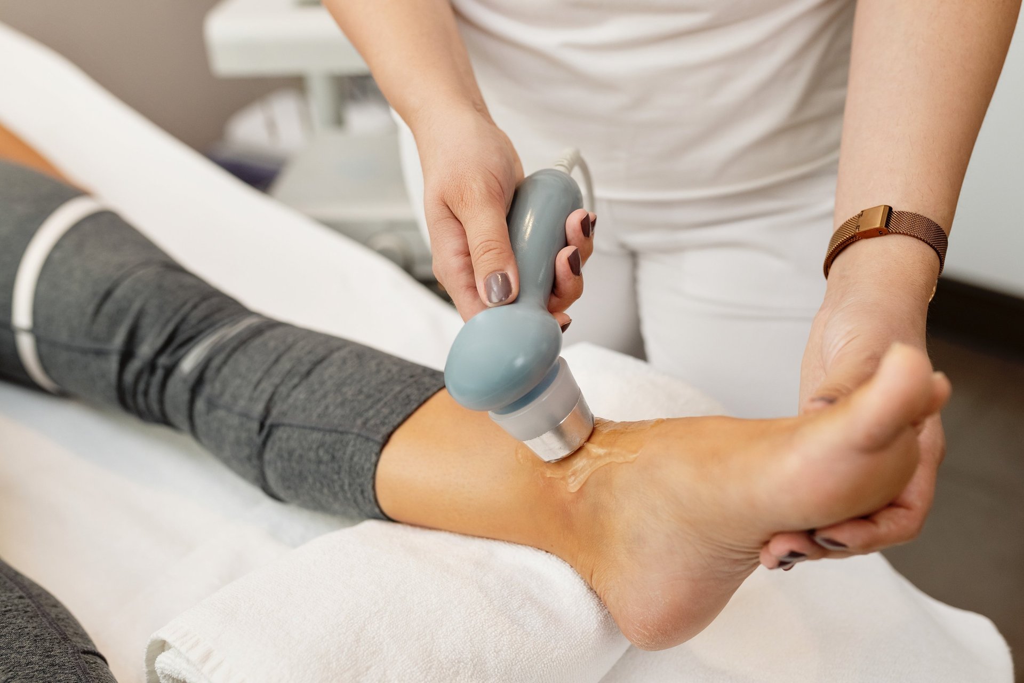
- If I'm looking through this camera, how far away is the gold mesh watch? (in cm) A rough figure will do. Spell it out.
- Sixty centimetres.
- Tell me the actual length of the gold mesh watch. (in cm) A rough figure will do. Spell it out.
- Six centimetres.
